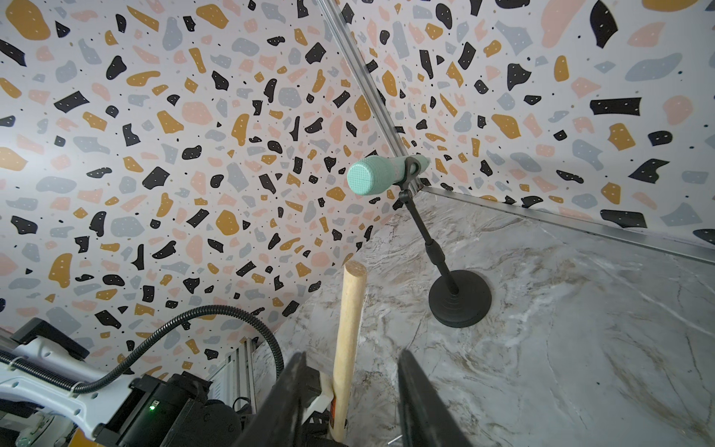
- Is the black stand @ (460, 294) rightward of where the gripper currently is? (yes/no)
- Yes.
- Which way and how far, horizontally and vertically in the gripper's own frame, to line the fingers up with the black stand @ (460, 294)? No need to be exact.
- 8 inches right, 10 inches down.
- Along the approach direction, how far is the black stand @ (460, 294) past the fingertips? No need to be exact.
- 12 inches forward.
